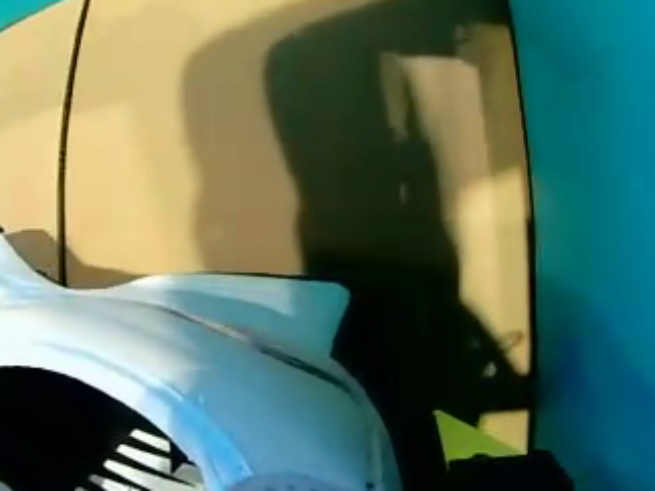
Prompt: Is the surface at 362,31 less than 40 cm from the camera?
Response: yes

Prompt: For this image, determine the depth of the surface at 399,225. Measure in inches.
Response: 6.3 in

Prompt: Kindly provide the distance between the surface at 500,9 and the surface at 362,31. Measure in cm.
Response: 6.1 cm

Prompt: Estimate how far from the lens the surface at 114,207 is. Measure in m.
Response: 0.177 m

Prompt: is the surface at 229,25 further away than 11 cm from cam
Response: yes

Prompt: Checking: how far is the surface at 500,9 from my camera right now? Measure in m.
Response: 0.153 m

